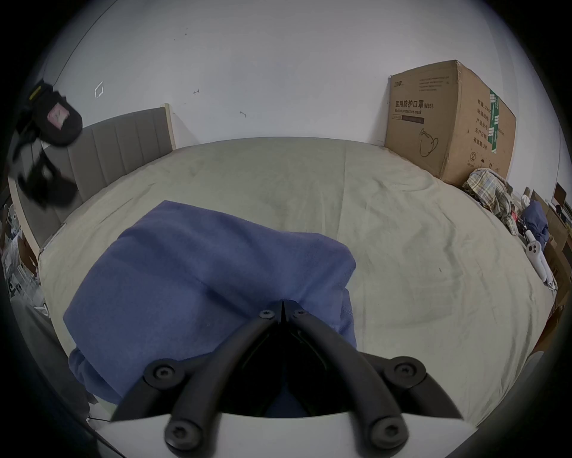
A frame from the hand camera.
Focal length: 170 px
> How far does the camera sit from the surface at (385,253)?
16.8 cm
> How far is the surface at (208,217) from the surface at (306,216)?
12.5 cm
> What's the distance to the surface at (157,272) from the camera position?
12.1 cm
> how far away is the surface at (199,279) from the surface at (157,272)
4.4 cm
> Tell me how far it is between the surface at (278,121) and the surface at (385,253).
104.3 cm
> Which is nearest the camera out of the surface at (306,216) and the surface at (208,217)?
The surface at (208,217)
